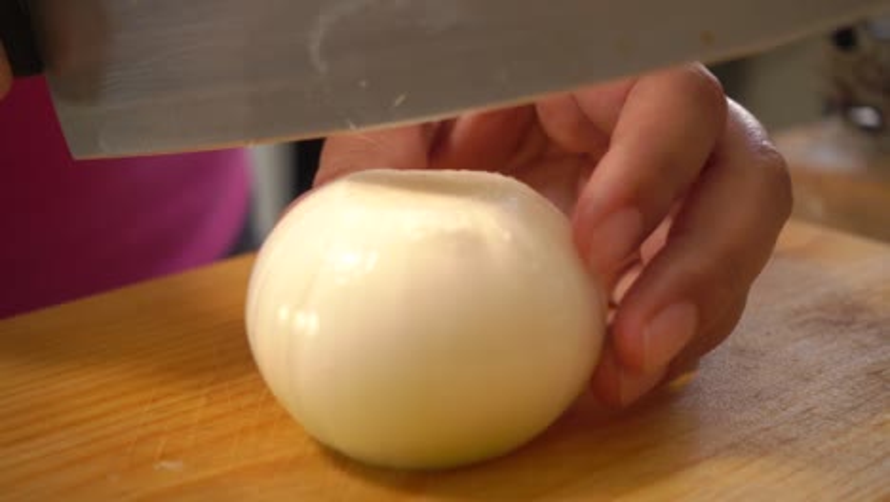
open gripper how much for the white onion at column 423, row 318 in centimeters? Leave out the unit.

8.3

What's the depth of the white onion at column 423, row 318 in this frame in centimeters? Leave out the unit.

34.2

